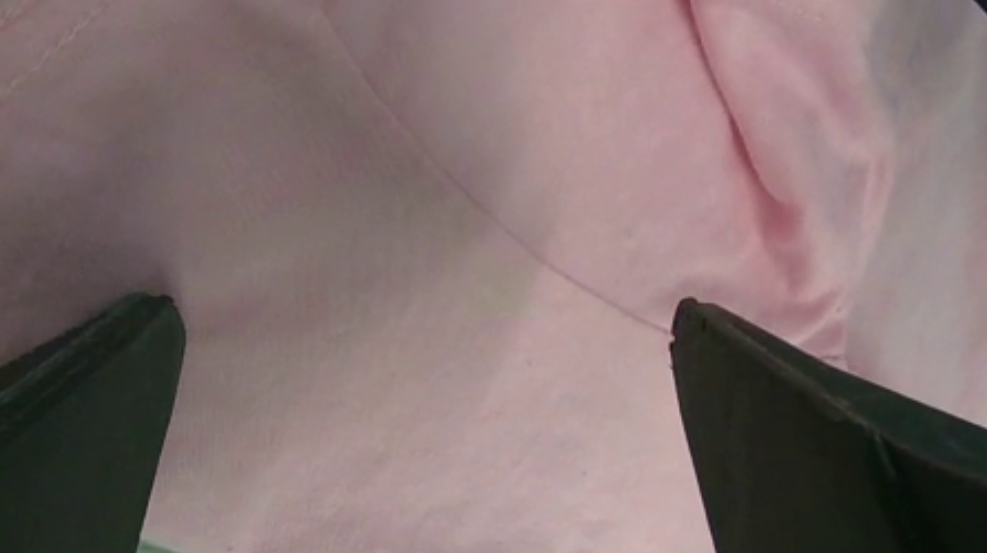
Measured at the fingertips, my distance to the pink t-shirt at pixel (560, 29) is 2.8 inches.
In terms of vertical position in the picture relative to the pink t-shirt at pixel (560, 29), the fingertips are further down.
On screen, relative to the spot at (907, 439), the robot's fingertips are higher.
